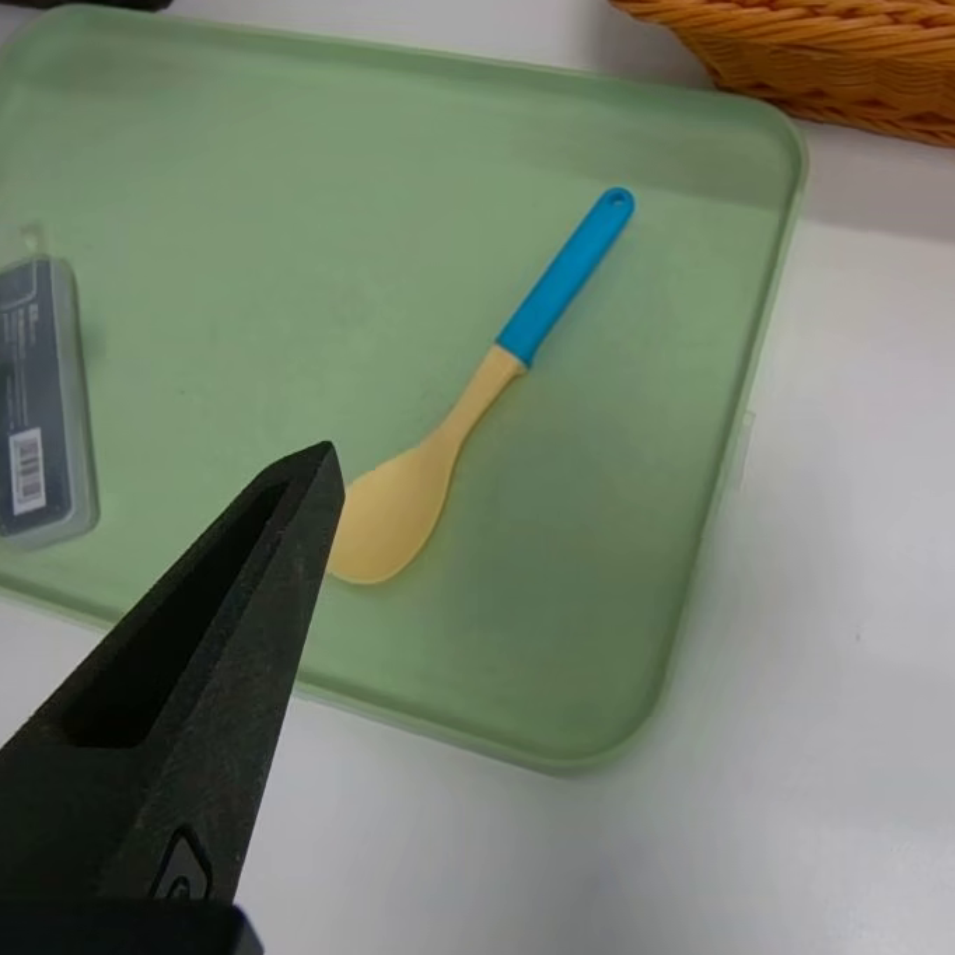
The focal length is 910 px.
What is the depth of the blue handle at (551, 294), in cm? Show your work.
Physical size ~ 7.8 cm
Edge pixels: (512, 353), (624, 189)
Apparent size = sqrt((624 - 512)**2 + (353 - 189)**2) = 199 px
Distance = focal length * physical size / apparent size = 910 * 7.8 / 199 = 35.7 cm
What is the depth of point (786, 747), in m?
0.298
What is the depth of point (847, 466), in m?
0.324
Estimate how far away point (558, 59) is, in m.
0.396
